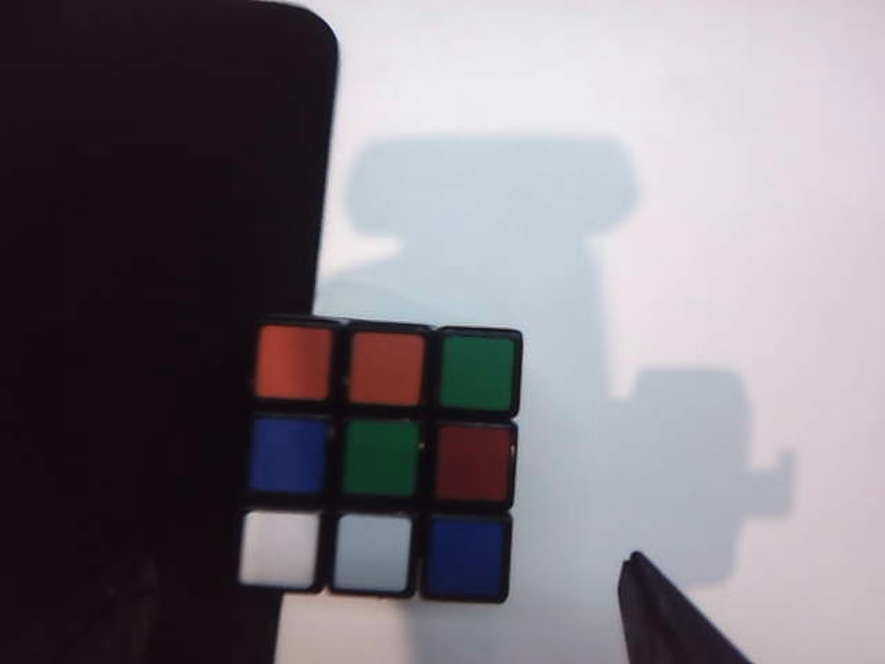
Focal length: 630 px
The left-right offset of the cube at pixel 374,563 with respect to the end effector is 0.7 centimetres left.
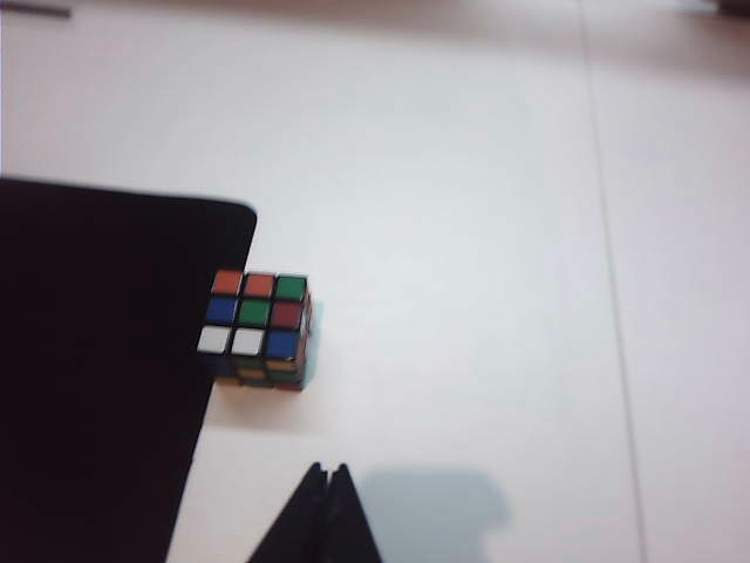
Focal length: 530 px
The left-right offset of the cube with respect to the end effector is 6.9 centimetres left.
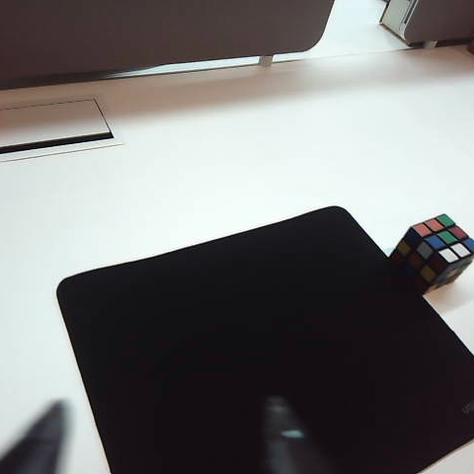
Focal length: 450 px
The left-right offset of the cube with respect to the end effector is 24.1 centimetres right.
